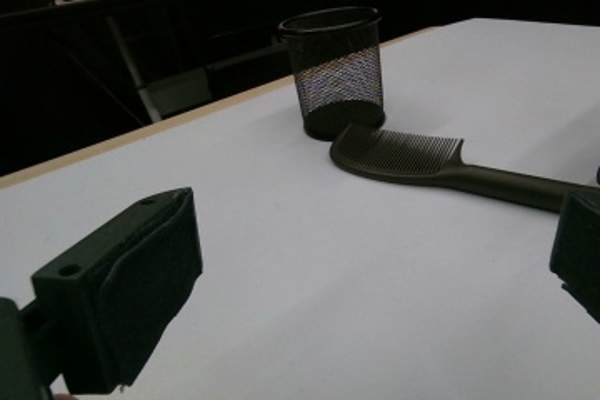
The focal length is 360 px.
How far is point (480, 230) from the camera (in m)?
0.224
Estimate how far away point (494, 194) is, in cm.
24.5
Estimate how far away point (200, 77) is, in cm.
162.1
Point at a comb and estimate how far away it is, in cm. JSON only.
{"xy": [387, 155], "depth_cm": 29.3}
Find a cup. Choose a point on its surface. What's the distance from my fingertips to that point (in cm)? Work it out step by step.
Where the fingertips would meet: at (382, 206), depth ≈ 11.2 cm
Cup: at (330, 37), depth ≈ 28.6 cm
Ahead = object depth - fingertip depth = 28.6 - 11.2 = 17.4 cm
Right of the fingertips ≈ -2.5 cm
Down from the fingertips ≈ -13.1 cm
Total distance = √(ahead² + right² + down²) = √(17.4² + (-2.5)² + (-13.1)²) = 21.9 cm
